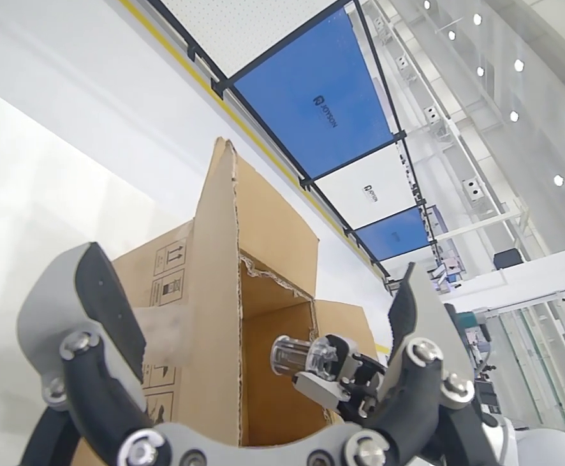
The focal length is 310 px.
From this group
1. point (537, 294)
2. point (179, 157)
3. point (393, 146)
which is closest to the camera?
point (179, 157)

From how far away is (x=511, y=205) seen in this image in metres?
5.845

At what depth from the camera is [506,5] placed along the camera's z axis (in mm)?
5055

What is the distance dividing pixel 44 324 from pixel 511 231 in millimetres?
7064

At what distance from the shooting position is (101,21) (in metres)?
1.481

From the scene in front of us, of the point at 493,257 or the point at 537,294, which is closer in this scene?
the point at 537,294

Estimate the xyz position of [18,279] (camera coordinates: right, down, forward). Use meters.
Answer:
(-0.278, 0.048, 0.290)

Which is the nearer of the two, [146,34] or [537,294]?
[146,34]

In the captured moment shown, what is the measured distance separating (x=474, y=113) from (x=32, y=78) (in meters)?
7.305

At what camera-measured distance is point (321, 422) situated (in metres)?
0.444

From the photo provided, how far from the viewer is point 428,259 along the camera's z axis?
17.056 ft

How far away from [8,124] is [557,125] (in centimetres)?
706.3

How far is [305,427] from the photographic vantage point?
45.1 centimetres

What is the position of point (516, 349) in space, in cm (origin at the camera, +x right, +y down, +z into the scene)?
(452.6, 225.0, 589.8)

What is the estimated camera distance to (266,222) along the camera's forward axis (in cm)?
44.6

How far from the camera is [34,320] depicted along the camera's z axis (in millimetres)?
76

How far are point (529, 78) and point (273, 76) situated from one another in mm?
5277

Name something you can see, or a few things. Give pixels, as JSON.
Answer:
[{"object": "box", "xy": [218, 296]}, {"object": "hub", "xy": [297, 355]}]
